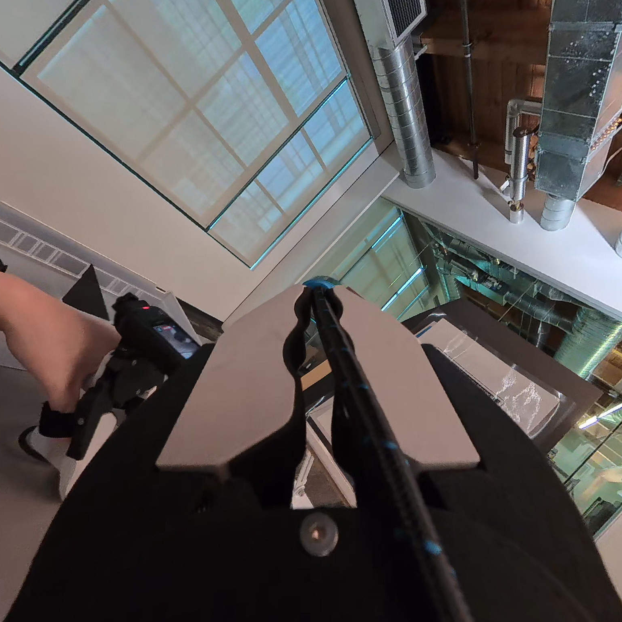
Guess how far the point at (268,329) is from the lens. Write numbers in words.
ten centimetres

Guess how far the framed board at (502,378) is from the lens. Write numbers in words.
forty-eight centimetres

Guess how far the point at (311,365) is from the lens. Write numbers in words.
four hundred twenty-seven centimetres

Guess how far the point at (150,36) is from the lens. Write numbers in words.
two hundred twenty-two centimetres

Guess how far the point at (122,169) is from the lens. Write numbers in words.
two hundred fifty-one centimetres

